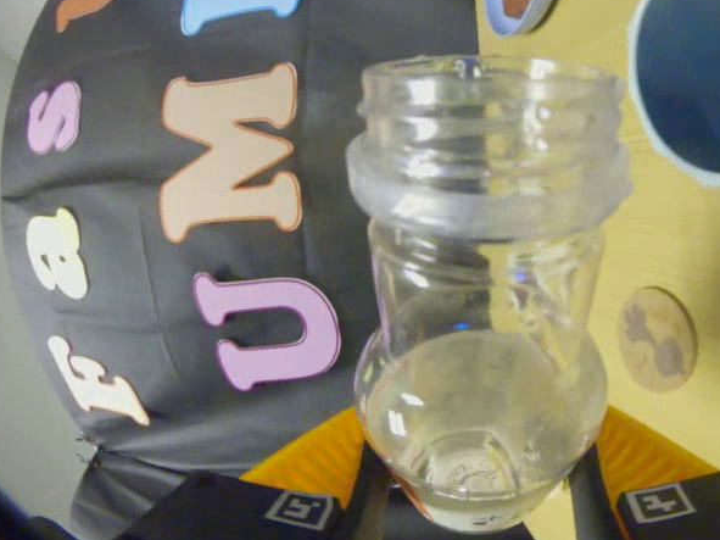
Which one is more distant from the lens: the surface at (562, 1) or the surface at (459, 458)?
the surface at (562, 1)
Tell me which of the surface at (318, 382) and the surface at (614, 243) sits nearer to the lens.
the surface at (614, 243)
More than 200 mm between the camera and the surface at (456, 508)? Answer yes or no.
no
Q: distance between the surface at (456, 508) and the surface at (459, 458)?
31 mm
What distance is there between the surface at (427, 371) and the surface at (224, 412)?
959 mm
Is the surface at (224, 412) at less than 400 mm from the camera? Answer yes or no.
no
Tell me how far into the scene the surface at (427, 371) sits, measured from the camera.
89 mm
